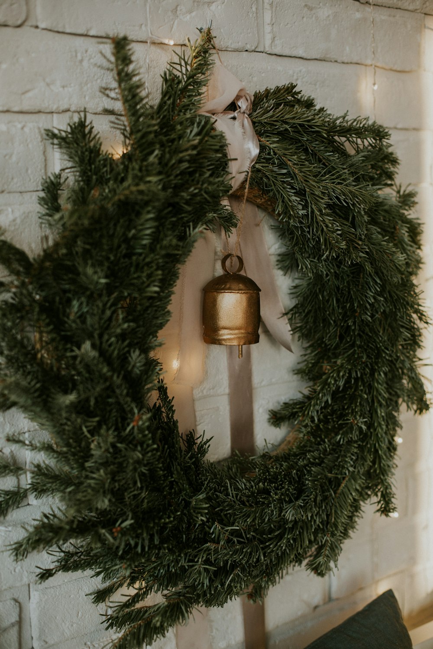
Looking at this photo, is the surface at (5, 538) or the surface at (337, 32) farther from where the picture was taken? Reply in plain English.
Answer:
The farther one is the surface at (337, 32).
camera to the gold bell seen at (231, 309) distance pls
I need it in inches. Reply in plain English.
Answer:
Close to 26.6 inches.
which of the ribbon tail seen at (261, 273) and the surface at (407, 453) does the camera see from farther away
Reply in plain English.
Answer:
The surface at (407, 453), I'd say.
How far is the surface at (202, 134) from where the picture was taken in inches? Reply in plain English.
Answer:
I'd say 23.2 inches.
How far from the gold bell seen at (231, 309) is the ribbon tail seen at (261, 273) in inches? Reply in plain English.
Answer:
About 3.8 inches, straight-line.
